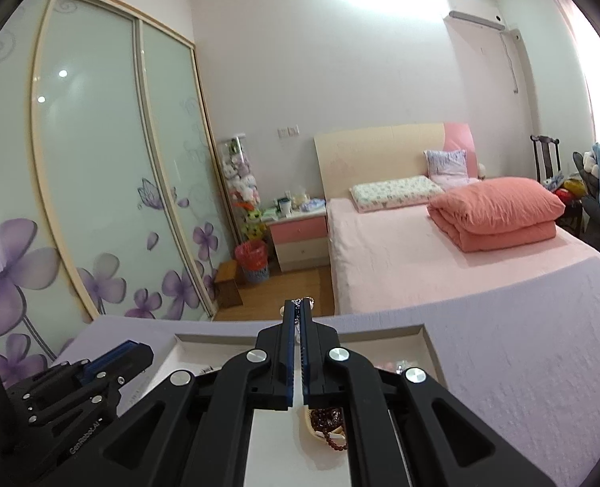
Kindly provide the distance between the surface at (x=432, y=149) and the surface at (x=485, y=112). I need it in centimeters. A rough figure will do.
86 cm

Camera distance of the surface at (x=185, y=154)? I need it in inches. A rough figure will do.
62 in

